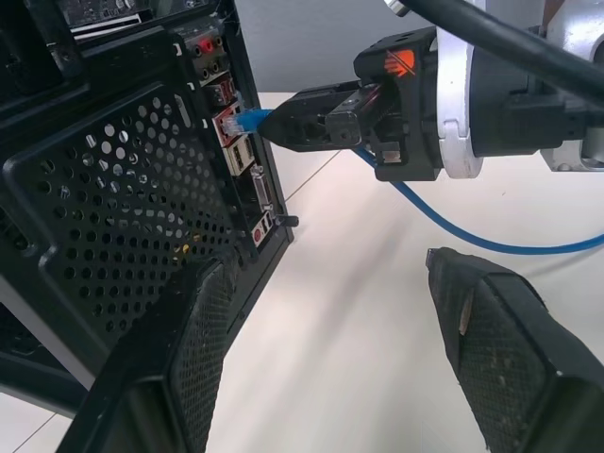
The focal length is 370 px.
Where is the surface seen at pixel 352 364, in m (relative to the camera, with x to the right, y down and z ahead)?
(0.030, 0.081, 0.220)

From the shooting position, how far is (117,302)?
0.538 feet

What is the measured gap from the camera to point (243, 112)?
0.746 feet

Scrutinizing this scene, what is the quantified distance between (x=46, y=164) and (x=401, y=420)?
0.197m

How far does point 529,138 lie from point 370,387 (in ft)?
0.488

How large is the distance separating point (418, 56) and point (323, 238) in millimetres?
194

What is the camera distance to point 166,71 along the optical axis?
184 mm

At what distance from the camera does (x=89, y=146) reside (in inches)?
5.83

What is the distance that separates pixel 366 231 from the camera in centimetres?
31.3

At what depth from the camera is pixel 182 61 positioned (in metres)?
0.192

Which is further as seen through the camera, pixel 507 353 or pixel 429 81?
pixel 429 81

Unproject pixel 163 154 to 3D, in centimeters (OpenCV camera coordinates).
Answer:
(-6.9, -3.7, 18.6)

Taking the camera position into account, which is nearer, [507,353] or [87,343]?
[507,353]

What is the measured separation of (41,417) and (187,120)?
0.680 feet

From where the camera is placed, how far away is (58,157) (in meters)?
0.137

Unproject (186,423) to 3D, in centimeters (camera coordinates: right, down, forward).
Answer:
(-2.0, 3.4, 6.3)

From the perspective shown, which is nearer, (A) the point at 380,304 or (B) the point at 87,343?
(B) the point at 87,343

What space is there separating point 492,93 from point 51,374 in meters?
0.304

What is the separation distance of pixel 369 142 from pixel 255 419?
0.159 m

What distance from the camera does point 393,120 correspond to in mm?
159

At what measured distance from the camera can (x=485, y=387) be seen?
0.231 ft

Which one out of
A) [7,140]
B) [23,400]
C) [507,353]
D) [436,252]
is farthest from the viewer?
[23,400]

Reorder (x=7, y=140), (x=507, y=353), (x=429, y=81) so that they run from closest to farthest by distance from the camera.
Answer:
1. (x=507, y=353)
2. (x=7, y=140)
3. (x=429, y=81)
